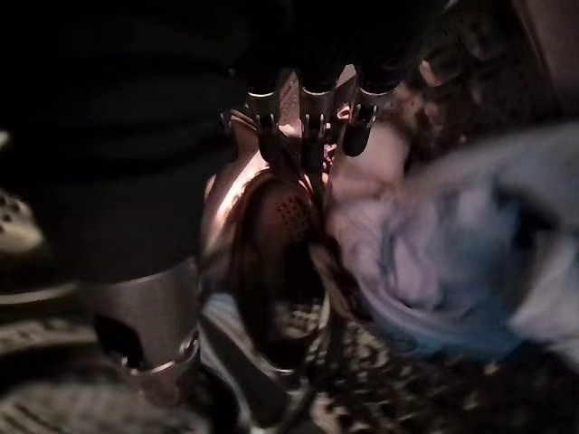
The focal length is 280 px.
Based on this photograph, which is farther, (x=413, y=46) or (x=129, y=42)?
(x=413, y=46)

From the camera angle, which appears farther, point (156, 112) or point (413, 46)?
point (413, 46)

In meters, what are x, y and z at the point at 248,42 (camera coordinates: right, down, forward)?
(-0.006, -0.038, 0.058)

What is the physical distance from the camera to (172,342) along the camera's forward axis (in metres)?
0.074

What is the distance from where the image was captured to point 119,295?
6.2 centimetres

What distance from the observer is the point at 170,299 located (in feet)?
0.221

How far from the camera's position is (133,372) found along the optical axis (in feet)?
0.250

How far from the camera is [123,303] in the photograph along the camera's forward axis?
6.4cm

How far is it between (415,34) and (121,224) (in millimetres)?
74

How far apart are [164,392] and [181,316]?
3.0cm

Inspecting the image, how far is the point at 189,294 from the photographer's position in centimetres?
7.1

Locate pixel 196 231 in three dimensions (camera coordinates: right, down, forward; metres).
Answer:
(-0.019, 0.000, 0.068)

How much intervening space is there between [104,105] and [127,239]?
0.024 m

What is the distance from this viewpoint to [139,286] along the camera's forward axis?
62 mm

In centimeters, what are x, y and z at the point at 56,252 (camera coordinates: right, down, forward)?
(-4.4, 0.4, 5.7)

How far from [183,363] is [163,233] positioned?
0.134 feet

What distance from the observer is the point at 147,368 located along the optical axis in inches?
2.97

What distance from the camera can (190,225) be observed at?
0.064 metres

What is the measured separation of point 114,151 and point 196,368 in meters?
0.066
